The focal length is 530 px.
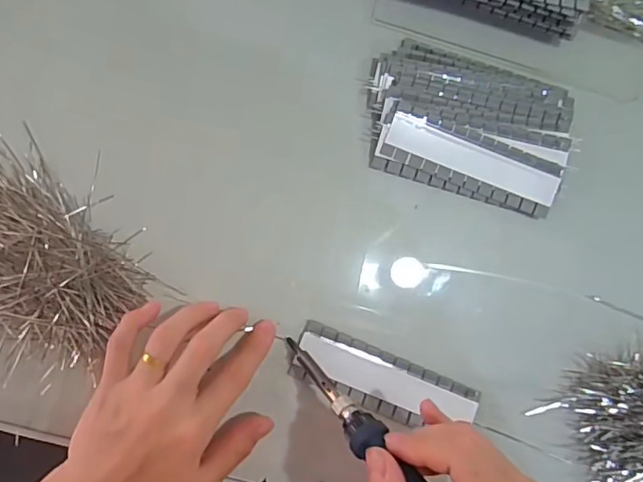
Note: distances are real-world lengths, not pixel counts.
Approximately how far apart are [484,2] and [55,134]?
0.312 m

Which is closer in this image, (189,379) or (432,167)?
(189,379)

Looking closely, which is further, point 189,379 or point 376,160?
point 376,160

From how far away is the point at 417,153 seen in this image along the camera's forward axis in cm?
38.0

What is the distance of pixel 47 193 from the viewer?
334 mm

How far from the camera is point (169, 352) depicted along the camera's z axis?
314 mm

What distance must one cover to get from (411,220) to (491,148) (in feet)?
0.248

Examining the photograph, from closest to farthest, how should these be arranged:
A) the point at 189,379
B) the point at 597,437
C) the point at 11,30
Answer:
the point at 189,379
the point at 11,30
the point at 597,437

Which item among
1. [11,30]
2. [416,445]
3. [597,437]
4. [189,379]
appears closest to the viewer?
[416,445]

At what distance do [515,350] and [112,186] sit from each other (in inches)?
11.85

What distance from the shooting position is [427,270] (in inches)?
15.29

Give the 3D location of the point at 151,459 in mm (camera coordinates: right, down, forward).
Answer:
(-97, 124, 299)

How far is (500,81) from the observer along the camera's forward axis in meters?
0.393

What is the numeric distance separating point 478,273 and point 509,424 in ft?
0.343

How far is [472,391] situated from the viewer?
379mm

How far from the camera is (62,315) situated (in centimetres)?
33.0

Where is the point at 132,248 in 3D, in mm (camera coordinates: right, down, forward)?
(-126, 5, 343)

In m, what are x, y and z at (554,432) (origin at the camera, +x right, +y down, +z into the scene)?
(0.158, 0.130, 0.389)

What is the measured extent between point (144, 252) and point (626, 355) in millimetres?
341

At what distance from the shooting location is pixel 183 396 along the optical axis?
1.012 feet

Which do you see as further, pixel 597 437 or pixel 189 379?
pixel 597 437

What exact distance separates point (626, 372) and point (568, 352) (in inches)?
1.48

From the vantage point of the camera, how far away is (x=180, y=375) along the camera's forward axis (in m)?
0.310
